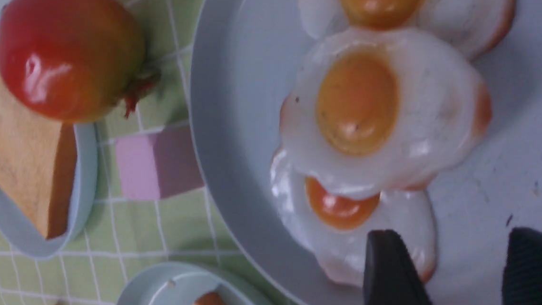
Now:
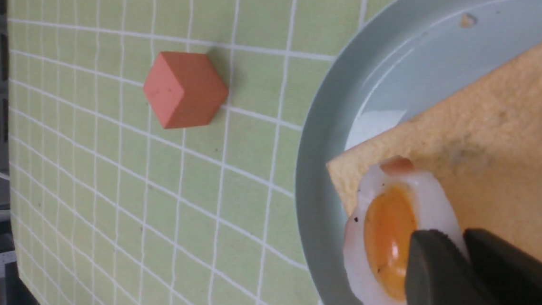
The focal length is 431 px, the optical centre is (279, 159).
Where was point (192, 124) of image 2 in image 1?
out of view
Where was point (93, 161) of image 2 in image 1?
out of view
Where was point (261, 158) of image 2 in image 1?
out of view
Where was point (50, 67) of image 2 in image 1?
out of view
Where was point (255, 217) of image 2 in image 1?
out of view
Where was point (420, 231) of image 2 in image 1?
on the gripper
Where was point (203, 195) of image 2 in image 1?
out of view
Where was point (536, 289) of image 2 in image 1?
on the gripper
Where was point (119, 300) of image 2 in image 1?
out of view
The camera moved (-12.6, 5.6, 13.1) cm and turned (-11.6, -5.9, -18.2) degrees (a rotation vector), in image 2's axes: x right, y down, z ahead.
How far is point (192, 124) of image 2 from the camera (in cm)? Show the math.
In image 1: out of view, so can't triangulate
Estimated depth ≈ 29.2 cm
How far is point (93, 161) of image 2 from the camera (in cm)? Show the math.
In image 1: out of view, so can't triangulate
Estimated depth ≈ 44.9 cm
